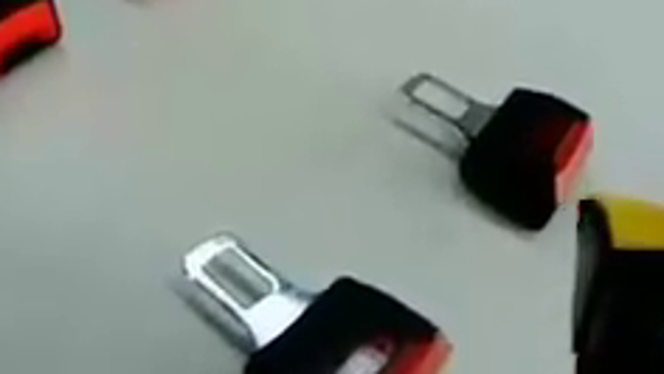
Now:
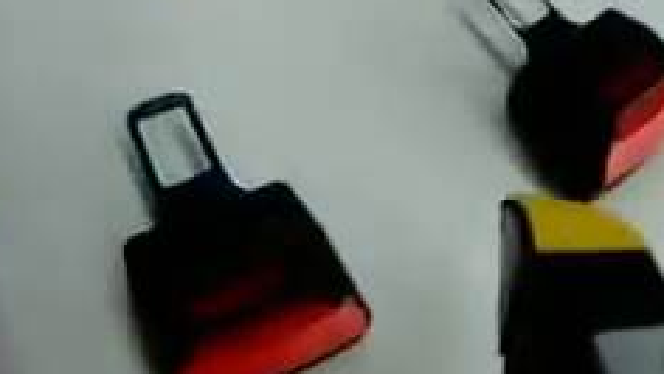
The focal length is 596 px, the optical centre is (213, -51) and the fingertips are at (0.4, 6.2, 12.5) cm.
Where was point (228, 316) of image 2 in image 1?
out of view
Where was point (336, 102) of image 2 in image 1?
[335, 211]
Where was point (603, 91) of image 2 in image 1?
[529, 151]
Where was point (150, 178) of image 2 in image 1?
[227, 310]
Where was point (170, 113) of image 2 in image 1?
[221, 250]
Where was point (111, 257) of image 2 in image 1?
out of view
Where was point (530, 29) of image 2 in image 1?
[461, 119]
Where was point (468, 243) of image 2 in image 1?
[478, 286]
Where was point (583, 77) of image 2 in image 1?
[516, 144]
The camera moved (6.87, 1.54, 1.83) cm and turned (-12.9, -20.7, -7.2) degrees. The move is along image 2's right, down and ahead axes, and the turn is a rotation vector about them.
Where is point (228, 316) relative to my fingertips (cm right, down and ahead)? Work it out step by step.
Same point in image 1: out of view, so can't triangulate
Depth ~ 10.8 cm
Right of the camera ~ 0.3 cm
Down from the camera ~ 7.7 cm
From the fingertips = (right, down, depth) - fingertips = (0.3, 7.7, 10.8) - (0.4, 6.2, 12.5) = (-0.1, 1.5, -1.7) cm
Is that point where the fingertips would close? maybe
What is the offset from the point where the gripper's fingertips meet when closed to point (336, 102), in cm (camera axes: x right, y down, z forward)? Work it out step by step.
Same point in image 1: (335, 211)
Lens distortion: significant, but it mostly cancels in the depth
Corrected for the turn = (335, 211) rotated by (12.9, 20.7, 7.2) degrees = (538, 114)
Disparity in x = 538 - 336 = 202 px
Pixels from centre = 538 - 213 = 325 px
Depth = (focal length * move right - pixels from centre * move ahead) / disparity = (596 * 6.87 - 325 * 1.83) / 202 = (4094.52 - 594.75) / 202 = 3499.77 / 202 = 17.3 cm
Right of the camera ~ 3.7 cm
Down from the camera ~ 4.6 cm
From the fingertips = (right, down, depth) - fingertips = (3.7, 4.6, 17.3) - (0.4, 6.2, 12.5) = (3.3, -1.6, 4.8) cm
Is that point where the fingertips would close? no
